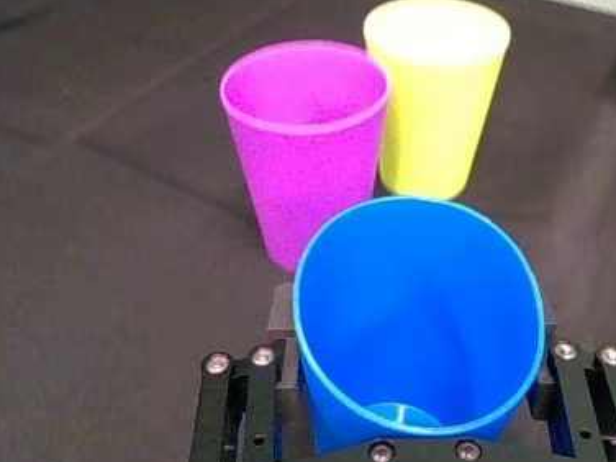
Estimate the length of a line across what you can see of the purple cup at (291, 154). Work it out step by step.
Physical span ≈ 5.4 cm
Edge pixels: (243, 169), (381, 127)
Span in the image = √((381 - 243)² + (169 - 127)²) = 144 px
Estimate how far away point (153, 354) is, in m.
0.24
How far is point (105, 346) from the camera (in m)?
0.24
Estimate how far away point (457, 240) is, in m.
0.18
